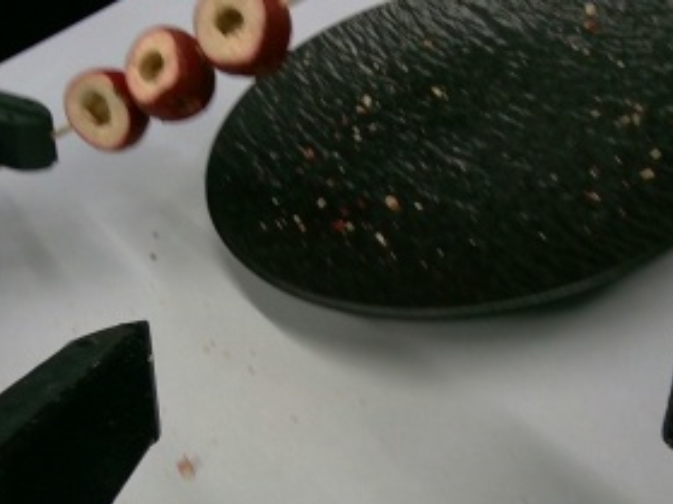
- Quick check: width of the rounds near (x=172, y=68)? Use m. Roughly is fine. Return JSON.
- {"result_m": 0.03}
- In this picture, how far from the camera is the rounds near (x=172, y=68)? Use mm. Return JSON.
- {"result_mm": 174}
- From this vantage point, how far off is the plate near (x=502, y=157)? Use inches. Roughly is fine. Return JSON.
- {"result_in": 8}
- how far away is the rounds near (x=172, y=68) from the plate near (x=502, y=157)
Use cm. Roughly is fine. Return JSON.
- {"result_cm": 12}
